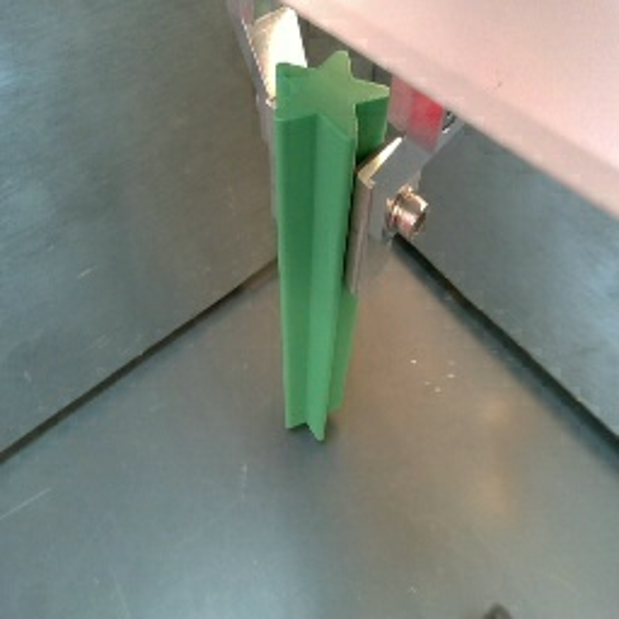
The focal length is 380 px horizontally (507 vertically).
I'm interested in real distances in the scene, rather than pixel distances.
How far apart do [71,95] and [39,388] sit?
0.133 meters

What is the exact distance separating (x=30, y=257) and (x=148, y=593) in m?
0.157

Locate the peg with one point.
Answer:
(315, 267)

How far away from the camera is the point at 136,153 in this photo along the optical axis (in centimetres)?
24.3

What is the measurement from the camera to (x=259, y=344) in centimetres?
26.2

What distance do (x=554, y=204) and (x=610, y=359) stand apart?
0.254 ft

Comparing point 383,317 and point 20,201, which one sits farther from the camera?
point 383,317

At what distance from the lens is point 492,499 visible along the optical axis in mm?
209

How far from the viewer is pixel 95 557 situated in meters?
0.198

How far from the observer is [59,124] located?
0.735 ft

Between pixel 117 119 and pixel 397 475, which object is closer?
pixel 397 475

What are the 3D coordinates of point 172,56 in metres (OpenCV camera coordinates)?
(-0.086, -0.128, 0.250)

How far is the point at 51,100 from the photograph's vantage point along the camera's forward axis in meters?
0.222

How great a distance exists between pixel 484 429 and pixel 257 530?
142 mm

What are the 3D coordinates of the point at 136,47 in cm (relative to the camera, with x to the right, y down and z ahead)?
(-10.6, -12.8, 24.1)

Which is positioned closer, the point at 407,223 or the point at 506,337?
the point at 407,223

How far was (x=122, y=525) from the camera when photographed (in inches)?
8.08

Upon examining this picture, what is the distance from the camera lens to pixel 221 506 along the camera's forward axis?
0.210 metres
